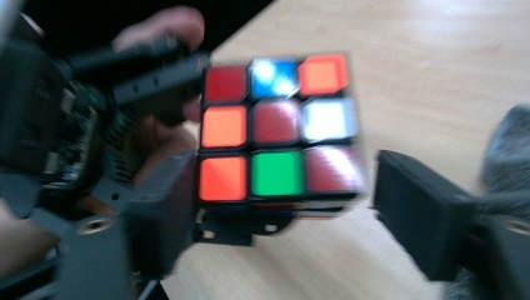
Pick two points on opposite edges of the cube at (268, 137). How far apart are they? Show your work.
Physical size ~ 5.8 cm
Opposite edges: (200, 140), (357, 134)
Size in pixels = sqrt((357 - 200)**2 + (140 - 134)**2) = 157 px
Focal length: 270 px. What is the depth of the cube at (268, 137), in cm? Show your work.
Depth = focal length * physical size / size in pixels = 270 * 5.8 / 157 = 10.0 cm
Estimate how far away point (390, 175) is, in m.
0.086
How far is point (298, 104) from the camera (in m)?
0.109
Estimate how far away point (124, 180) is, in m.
0.125
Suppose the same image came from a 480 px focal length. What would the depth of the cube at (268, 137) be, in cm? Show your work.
Depth = focal length * physical size / size in pixels = 480 * 5.8 / 157 = 17.7 cm
